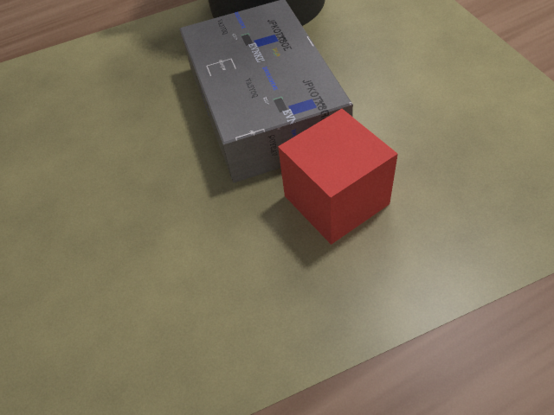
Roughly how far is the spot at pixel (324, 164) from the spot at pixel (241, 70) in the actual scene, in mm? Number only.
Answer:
83
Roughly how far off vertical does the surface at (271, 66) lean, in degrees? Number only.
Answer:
90
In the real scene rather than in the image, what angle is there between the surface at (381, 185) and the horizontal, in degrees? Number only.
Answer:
90
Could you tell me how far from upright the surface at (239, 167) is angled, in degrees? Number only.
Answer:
0
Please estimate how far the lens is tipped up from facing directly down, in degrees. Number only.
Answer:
36
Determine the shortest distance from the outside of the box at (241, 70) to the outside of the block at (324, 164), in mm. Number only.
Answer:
7
